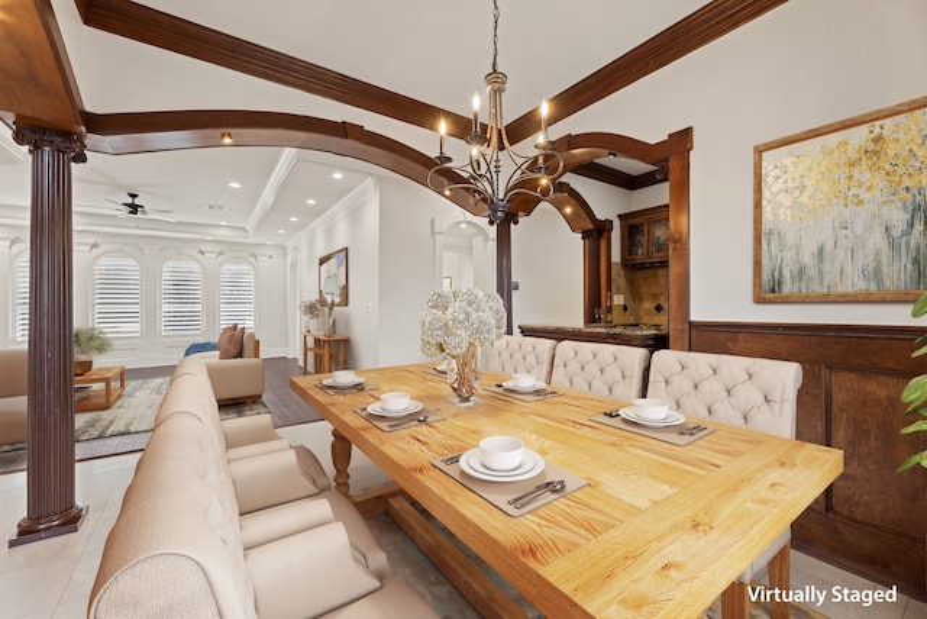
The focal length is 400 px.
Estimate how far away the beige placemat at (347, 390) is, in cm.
202.5
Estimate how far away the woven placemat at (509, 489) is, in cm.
95.7
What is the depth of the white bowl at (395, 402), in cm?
154.0
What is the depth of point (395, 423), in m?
1.489
